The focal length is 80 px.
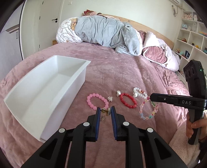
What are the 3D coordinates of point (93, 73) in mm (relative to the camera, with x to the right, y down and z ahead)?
(-53, -77, 392)

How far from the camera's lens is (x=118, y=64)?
0.52 meters

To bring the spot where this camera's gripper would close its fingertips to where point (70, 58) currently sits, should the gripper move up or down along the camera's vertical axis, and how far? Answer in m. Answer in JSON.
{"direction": "up", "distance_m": 0.158}

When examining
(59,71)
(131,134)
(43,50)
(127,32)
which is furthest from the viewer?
(127,32)

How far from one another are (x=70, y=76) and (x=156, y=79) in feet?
1.65

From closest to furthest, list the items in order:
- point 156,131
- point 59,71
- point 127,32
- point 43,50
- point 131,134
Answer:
point 131,134, point 156,131, point 59,71, point 43,50, point 127,32

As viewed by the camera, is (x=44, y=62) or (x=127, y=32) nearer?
(x=44, y=62)

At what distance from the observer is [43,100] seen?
22.3cm

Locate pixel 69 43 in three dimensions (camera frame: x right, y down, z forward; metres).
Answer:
(-0.405, -0.535, 0.749)

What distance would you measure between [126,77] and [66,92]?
320 millimetres

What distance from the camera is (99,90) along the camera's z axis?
314 mm

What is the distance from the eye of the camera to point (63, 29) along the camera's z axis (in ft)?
2.15

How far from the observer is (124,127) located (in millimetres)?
73

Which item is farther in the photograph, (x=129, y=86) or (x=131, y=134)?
(x=129, y=86)

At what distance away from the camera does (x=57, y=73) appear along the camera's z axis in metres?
0.34

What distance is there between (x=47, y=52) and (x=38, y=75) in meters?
0.43

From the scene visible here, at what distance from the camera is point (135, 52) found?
0.72 meters

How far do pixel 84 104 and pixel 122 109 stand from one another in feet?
0.42

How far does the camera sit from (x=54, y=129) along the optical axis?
146mm

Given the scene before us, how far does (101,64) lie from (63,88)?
37.3cm

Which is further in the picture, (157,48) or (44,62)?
(157,48)

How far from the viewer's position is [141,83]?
0.40 metres

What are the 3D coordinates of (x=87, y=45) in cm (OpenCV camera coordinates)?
(-18.6, -49.5, 79.3)

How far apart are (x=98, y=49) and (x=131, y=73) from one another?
1.601ft

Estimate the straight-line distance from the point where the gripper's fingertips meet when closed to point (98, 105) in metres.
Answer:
0.14

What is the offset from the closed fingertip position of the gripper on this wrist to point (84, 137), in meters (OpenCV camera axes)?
(-0.018, 0.009, -0.070)

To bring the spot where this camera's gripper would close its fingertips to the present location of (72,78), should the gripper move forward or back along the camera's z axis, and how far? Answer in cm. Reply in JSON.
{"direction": "forward", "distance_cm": 6.2}
